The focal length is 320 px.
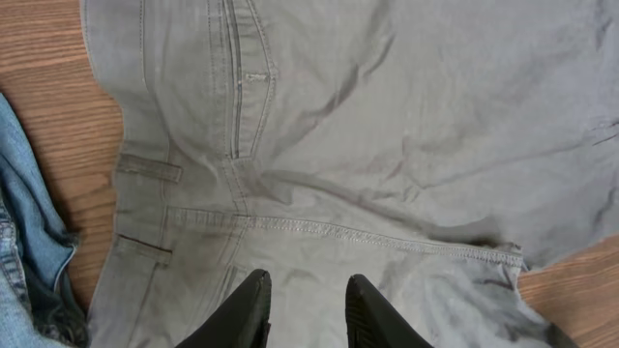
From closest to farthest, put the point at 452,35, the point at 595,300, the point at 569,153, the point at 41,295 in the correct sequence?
the point at 41,295
the point at 452,35
the point at 569,153
the point at 595,300

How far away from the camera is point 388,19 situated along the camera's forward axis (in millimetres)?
280

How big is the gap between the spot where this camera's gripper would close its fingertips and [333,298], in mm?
234

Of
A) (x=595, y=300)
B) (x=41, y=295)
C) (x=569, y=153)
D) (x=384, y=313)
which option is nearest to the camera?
(x=384, y=313)

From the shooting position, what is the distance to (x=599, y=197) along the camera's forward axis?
35.6 centimetres

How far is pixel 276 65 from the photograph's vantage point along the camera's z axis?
0.268m

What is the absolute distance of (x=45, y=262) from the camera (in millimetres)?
229

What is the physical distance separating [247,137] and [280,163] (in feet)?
0.120

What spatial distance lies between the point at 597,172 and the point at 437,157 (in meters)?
0.202

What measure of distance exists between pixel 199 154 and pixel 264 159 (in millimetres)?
55

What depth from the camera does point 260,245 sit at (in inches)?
11.36

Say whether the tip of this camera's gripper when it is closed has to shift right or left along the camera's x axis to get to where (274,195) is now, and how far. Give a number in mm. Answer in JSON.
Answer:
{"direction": "left", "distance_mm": 32}

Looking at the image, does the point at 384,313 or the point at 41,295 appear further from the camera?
the point at 41,295

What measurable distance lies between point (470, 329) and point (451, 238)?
0.114 metres

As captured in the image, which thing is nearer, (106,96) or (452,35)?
(106,96)

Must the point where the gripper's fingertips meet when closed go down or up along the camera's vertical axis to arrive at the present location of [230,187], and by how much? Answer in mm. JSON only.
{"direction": "up", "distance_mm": 23}

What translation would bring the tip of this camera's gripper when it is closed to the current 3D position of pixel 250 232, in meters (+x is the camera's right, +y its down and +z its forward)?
(-0.054, 0.018, 0.190)

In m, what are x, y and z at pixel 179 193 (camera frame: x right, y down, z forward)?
(-0.112, 0.016, 0.268)

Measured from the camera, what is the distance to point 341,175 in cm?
29.3

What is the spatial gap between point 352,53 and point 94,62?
21.0 centimetres

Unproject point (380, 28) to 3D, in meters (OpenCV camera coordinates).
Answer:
(0.063, -0.131, 0.280)

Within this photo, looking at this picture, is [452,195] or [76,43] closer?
[76,43]

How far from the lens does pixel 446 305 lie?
338 millimetres

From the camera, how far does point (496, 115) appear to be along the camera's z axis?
31.5 cm

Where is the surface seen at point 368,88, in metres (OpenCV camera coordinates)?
(0.052, -0.079, 0.286)

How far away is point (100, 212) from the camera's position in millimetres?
258

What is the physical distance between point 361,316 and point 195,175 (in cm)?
22.4
